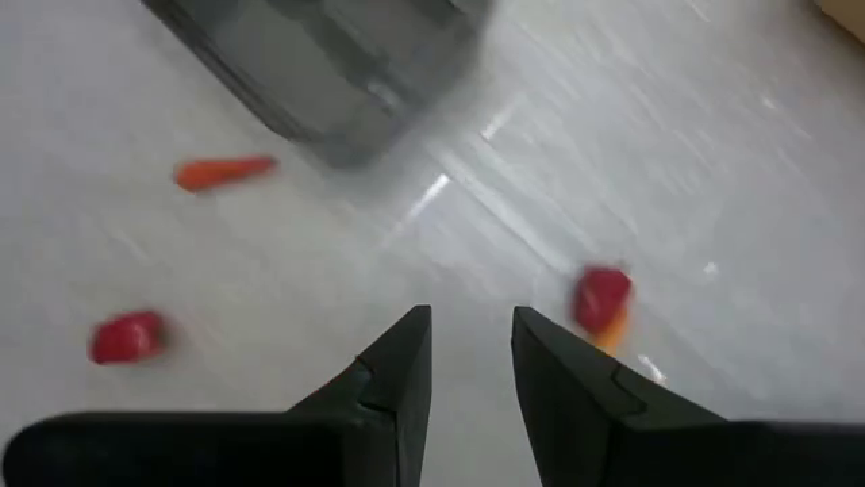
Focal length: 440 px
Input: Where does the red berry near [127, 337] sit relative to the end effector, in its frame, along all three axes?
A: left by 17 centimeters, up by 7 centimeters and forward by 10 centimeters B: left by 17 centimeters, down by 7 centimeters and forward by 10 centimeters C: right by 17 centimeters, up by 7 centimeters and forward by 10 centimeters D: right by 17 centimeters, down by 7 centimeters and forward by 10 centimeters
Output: B
